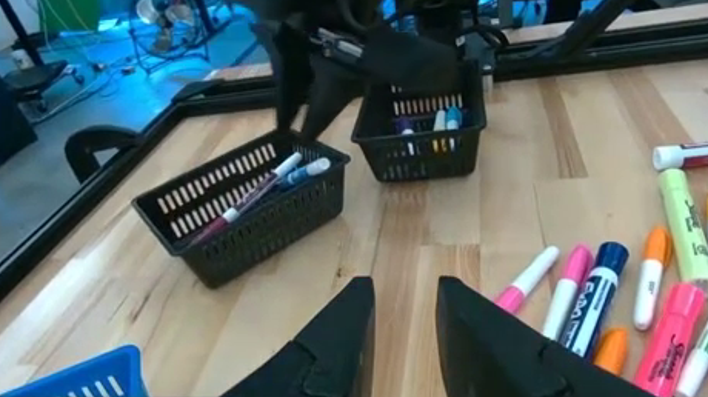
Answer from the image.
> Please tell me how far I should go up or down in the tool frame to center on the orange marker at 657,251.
Down: 7.2 cm.
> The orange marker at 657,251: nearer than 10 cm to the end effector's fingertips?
No.
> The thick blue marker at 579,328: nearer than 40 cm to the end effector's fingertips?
Yes.
